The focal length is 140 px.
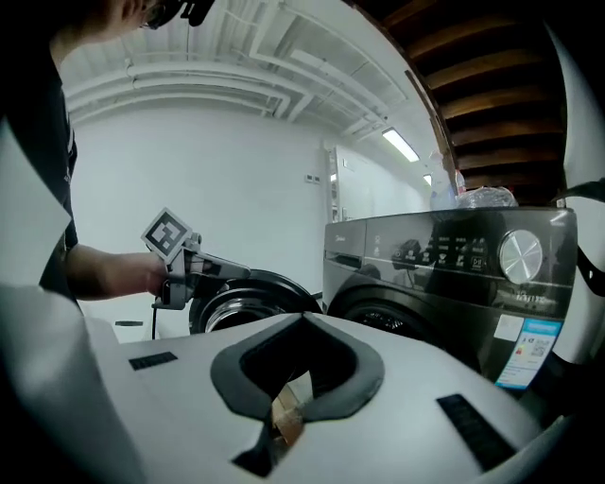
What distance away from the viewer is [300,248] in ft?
5.248

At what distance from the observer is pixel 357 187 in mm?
1935

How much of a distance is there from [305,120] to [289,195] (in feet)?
3.677

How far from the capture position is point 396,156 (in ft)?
8.268

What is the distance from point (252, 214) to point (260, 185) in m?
0.302

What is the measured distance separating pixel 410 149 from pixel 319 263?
241.4cm

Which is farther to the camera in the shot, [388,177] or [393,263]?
[388,177]

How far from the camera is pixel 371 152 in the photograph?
2.211 m

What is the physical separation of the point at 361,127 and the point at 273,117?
1.206m

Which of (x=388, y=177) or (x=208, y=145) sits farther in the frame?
(x=388, y=177)

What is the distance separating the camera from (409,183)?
307.8cm

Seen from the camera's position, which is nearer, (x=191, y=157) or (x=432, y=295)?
(x=432, y=295)

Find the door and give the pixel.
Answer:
(250, 294)

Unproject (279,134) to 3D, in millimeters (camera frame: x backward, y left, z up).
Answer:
(-1398, 275, 1246)

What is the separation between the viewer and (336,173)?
1698 millimetres

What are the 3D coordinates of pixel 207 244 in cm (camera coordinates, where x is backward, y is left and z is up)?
(-114.1, 85.9, -1.2)

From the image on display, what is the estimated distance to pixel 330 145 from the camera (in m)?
1.750

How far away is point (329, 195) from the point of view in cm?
175.4
